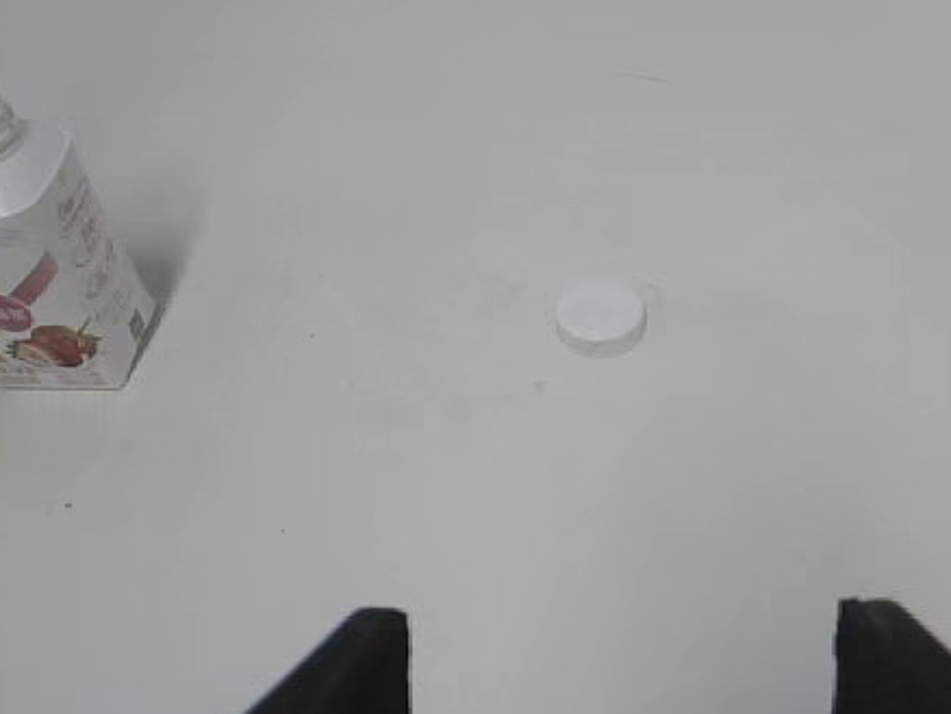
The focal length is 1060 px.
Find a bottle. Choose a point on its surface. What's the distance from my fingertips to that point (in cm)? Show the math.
Where the fingertips would meet: at (626, 682), depth ≈ 12.1 cm
Bottle: at (46, 294), depth ≈ 40.8 cm
Ahead = object depth − fingertip depth = 40.8 − 12.1 = 28.7 cm
Right of the fingertips ≈ -22.3 cm
Down from the fingertips ≈ -8.8 cm
Straight-line distance = √(ahead² + right² + down²) = √(28.7² + (-22.3)² + (-8.8)²) = 37.4 cm
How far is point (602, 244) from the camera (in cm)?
50.8
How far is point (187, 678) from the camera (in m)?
0.376
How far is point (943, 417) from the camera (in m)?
0.444
